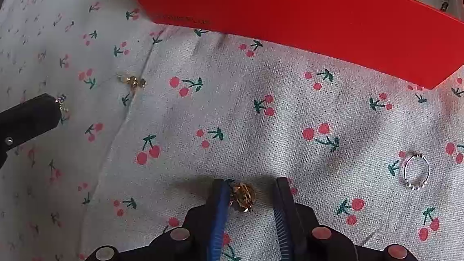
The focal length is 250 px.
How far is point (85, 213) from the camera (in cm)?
11.8
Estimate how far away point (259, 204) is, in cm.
11.4
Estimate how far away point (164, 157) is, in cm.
12.4
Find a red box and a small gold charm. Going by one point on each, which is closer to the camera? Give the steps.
Red box: at (404, 38), depth ≈ 8.7 cm
Small gold charm: at (244, 197), depth ≈ 11.3 cm
Compare the depths: 8.7 < 11.3
Closer to the camera: red box
